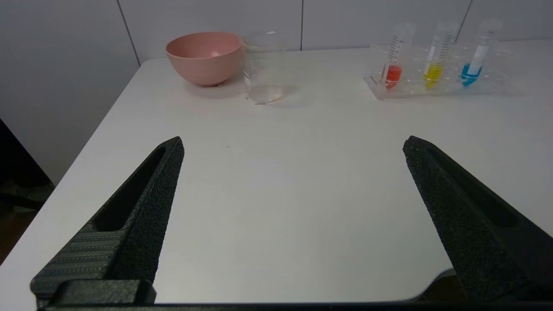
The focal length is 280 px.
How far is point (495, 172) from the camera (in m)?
0.364
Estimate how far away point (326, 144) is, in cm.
41.4
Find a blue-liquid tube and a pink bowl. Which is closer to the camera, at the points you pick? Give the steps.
Blue-liquid tube: pixel (488, 31), depth ~ 45.1 cm
Pink bowl: pixel (214, 65), depth ~ 49.9 cm
Comparison: 45.1 < 49.9
Answer: blue-liquid tube
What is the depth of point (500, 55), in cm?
60.2
